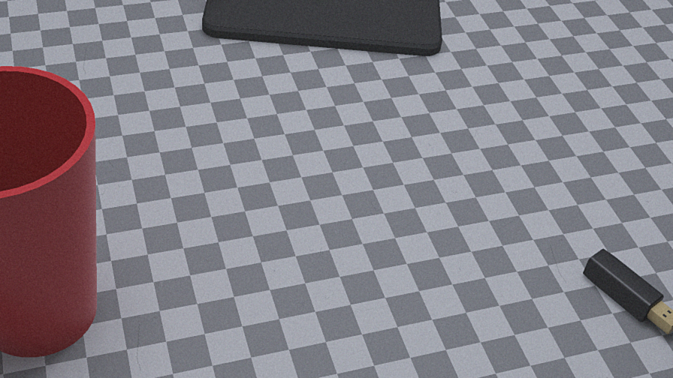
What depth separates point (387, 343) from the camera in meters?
0.399

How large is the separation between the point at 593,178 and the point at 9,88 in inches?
11.53

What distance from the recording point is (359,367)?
0.389m

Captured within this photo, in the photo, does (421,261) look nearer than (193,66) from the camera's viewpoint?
Yes

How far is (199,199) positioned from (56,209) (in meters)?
0.135

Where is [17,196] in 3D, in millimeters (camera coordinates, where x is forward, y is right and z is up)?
(301, -104, -2)

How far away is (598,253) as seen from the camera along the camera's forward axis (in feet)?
1.405

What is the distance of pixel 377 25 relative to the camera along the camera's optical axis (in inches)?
21.59

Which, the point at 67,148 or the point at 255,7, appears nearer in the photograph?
the point at 67,148

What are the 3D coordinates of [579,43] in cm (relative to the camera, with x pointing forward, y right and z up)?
(56.6, 15.0, 9.0)

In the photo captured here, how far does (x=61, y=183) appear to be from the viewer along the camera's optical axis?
0.312 m

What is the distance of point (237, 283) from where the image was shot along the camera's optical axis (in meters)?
0.416

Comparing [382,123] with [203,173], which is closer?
[203,173]

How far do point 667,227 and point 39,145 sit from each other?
302mm

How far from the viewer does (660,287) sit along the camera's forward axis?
0.434m

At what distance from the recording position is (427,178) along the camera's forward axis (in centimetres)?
47.3

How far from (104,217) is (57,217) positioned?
0.116m
